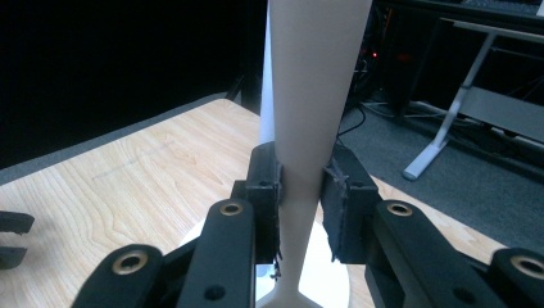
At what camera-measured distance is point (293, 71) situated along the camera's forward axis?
0.068m

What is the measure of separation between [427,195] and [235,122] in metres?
1.124

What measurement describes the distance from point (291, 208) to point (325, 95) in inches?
1.66

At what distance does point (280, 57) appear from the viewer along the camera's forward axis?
67mm

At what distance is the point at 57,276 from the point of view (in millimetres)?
323

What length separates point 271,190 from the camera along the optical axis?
0.248 ft

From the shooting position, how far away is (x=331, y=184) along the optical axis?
3.34 inches

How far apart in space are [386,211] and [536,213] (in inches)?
66.72

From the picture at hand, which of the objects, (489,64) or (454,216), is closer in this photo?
(454,216)

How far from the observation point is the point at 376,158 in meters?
1.544

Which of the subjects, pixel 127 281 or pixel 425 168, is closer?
pixel 127 281

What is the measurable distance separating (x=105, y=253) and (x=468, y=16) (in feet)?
3.471

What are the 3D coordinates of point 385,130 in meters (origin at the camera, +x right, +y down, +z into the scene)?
(0.728, -0.150, 1.779)

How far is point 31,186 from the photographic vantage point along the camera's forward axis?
432 millimetres

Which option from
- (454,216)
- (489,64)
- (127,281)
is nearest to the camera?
(127,281)

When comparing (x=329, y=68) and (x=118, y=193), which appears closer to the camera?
(x=329, y=68)

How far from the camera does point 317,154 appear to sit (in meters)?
0.083

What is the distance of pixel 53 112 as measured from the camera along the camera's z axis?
117.7 centimetres

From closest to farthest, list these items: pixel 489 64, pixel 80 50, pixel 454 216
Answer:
pixel 80 50 < pixel 454 216 < pixel 489 64

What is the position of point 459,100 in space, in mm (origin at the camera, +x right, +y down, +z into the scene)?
(960, -270, 1411)

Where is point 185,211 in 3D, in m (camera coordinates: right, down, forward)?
(-0.127, 0.084, 0.410)

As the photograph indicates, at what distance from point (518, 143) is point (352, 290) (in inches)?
78.84

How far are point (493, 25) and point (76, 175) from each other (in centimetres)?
108.4
